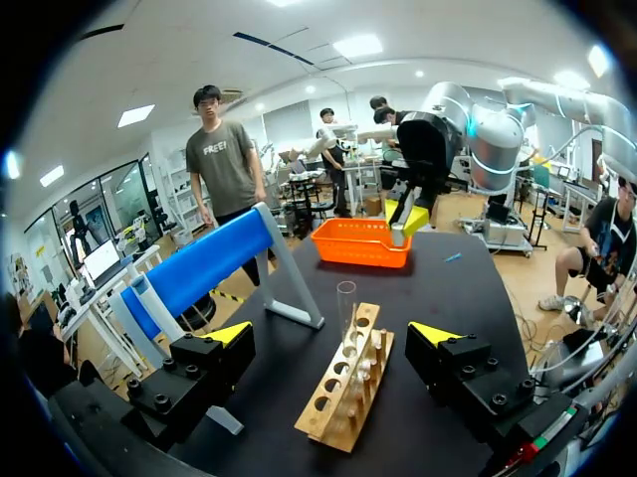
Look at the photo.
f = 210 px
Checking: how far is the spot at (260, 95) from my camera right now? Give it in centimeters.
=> around 336.2 centimetres
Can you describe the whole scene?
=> A gripper with black and yellow jaws faces a dark table holding a test tube rack with a clear tube, an orange basket and a blue roll on a grey stand. Another robot arm with a yellow-tipped gripper reaches over the basket. Around the table is a bright lab where several people stand or sit among desks, shelves and equipment.
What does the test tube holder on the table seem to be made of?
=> It seems to be made of wood.
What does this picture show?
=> It shows a robot gripper's view of a dark table with a test tube rack and an orange basket, in a lab with several people and robot arms.
